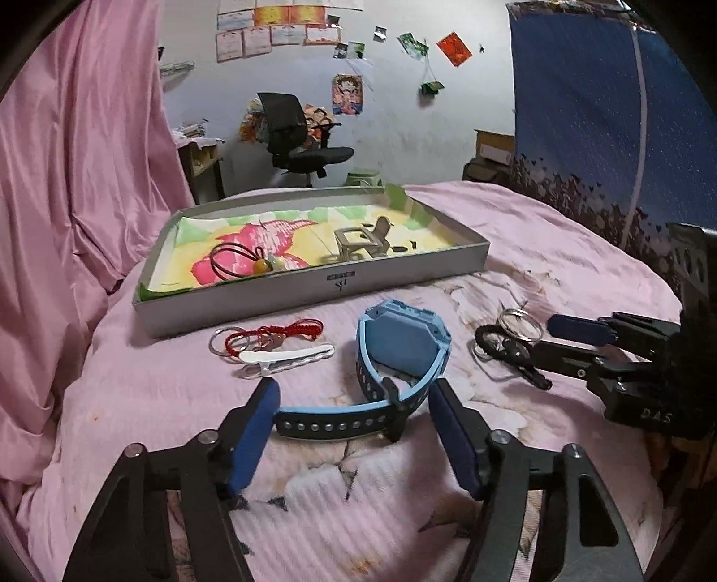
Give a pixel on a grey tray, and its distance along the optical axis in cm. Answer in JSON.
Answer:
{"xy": [314, 287], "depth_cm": 20.5}

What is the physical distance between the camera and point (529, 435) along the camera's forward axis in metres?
0.107

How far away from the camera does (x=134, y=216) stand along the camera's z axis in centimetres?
59.5

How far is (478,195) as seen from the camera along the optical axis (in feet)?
1.845

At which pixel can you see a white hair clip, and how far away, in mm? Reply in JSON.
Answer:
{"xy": [287, 358], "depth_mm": 150}

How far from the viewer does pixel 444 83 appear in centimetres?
175.7

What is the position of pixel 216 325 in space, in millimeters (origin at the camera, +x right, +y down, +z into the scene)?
(-102, 10, 185)

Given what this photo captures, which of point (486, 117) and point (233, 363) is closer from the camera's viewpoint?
point (233, 363)

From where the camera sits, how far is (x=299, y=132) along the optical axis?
1524 mm

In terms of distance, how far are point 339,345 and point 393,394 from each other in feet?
0.220

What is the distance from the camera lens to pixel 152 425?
0.345 ft

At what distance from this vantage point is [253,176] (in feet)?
5.944

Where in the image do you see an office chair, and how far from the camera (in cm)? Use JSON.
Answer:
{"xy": [296, 134], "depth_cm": 150.9}

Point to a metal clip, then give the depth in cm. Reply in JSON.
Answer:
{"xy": [363, 244], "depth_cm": 24.3}

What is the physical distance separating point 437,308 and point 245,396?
0.156m

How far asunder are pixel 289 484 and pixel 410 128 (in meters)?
2.574

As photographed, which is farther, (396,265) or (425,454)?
(396,265)

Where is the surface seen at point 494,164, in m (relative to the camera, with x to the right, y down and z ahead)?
(0.866, -0.911, 1.364)

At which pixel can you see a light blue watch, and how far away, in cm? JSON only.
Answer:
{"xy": [395, 354], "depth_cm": 15.3}

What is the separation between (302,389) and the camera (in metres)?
0.133

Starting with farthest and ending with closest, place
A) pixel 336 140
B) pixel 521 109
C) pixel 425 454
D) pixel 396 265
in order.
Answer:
pixel 336 140, pixel 521 109, pixel 396 265, pixel 425 454

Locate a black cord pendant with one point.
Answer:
(251, 262)

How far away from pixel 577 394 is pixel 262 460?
0.610 feet
